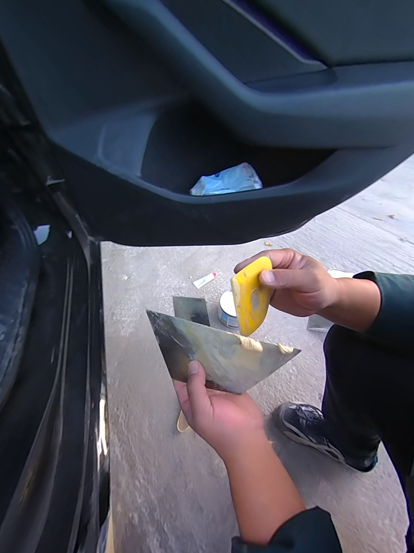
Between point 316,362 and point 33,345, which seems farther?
point 316,362

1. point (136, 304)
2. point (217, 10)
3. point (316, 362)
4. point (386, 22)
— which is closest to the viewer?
point (386, 22)

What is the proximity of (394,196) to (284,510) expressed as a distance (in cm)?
255.0

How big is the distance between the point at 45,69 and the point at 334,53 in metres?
0.435

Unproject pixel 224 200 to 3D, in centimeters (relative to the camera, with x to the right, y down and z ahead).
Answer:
(3.5, -15.6, 42.5)

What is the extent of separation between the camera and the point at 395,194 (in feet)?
6.261

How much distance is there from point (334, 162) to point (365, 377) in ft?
1.309

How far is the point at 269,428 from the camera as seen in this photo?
64.9 cm

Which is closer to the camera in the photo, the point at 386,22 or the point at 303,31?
the point at 386,22

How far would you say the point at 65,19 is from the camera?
275mm

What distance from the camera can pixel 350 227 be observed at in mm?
1461

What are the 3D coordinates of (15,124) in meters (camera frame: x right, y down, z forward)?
(-0.425, -0.337, 0.457)

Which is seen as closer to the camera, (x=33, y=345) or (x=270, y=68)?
(x=270, y=68)

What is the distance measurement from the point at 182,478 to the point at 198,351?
0.560 metres

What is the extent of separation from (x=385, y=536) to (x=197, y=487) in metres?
0.485

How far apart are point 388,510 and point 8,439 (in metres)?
0.902

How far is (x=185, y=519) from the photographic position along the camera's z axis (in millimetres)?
524

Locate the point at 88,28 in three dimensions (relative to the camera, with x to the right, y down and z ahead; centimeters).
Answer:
(-16.2, -33.7, 28.1)

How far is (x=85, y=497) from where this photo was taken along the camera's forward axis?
293mm

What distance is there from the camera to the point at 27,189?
0.527m

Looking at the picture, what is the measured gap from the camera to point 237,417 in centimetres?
24.2

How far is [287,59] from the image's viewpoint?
1.081 feet

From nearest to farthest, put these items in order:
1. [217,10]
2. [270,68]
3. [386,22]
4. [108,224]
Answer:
[386,22] < [217,10] < [270,68] < [108,224]
